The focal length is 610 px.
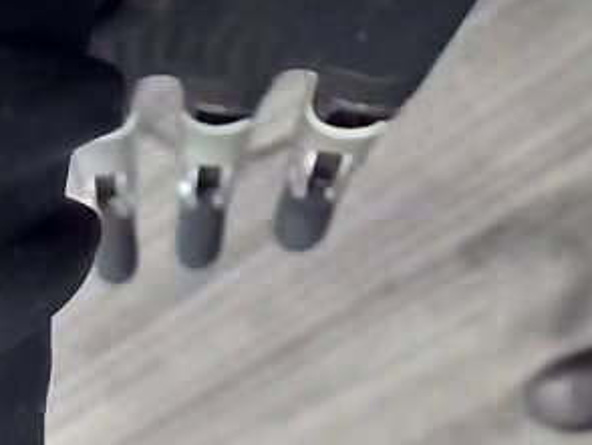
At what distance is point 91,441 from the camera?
0.555m

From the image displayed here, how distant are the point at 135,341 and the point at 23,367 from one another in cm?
51.9

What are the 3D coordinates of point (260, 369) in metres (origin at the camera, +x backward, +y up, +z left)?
(-0.545, -0.132, 0.030)

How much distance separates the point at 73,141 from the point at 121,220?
0.392 ft

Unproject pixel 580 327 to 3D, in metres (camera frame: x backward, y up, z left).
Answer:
(-0.525, -0.085, -0.216)

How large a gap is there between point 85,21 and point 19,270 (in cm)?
2.9

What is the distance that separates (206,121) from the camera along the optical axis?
0.502 feet

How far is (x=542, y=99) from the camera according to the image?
0.556 metres

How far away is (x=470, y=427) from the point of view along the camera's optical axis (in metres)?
0.520

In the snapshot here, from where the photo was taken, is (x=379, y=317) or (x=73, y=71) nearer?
(x=73, y=71)

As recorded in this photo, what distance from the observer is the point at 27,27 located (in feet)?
0.199

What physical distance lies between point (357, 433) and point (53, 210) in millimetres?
501

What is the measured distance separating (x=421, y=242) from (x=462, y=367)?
0.355 ft

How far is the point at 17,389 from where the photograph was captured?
0.226 feet

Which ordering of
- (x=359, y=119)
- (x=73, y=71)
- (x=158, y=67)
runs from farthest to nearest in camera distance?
(x=359, y=119) > (x=158, y=67) > (x=73, y=71)

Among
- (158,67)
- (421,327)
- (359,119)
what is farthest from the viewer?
(421,327)

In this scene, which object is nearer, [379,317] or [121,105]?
[121,105]

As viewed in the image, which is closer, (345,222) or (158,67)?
(158,67)

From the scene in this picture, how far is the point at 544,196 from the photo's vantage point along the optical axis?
0.544 metres

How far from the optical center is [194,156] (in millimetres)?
167

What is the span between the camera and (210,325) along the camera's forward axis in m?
0.558

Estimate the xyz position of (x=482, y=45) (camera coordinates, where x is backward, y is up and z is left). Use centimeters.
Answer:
(-56.7, 13.6, -14.2)
